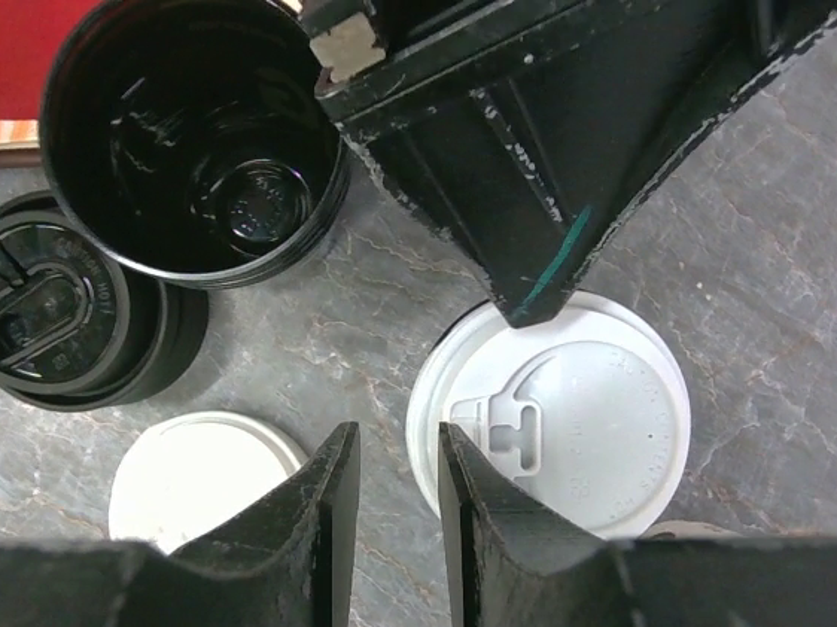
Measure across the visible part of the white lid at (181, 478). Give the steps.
Physical size ≈ 7.8 cm
Endpoints: (108, 525), (265, 425)
Size in pixels = √((265 - 108)² + (525 - 425)²) = 186 px
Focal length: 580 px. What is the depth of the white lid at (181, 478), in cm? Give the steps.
Depth = focal length · physical size / size in pixels = 580 · 7.8 / 186 = 24.3 cm
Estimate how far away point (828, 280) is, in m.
0.289
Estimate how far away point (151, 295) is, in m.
0.226
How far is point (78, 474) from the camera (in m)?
0.272
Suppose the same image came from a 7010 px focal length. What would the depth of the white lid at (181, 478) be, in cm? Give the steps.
Depth = focal length · physical size / size in pixels = 7010 · 7.8 / 186 = 294.0 cm
